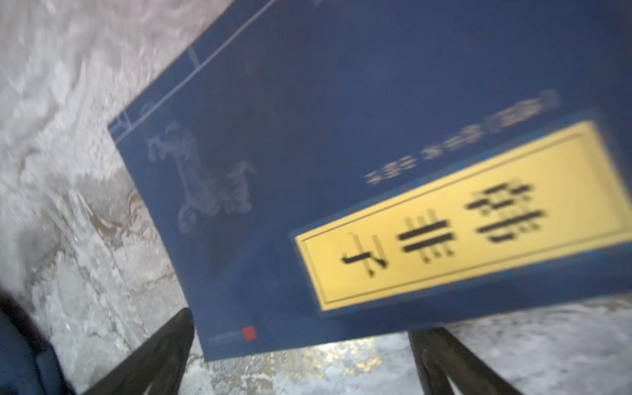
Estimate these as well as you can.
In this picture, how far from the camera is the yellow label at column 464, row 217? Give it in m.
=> That's 0.072m.
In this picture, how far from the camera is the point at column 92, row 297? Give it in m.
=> That's 0.171m.
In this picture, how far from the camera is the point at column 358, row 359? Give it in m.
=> That's 0.107m.
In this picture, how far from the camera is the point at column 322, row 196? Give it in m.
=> That's 0.089m.
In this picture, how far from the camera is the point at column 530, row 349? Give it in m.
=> That's 0.084m.
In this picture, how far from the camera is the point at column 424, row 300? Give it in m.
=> That's 0.079m.
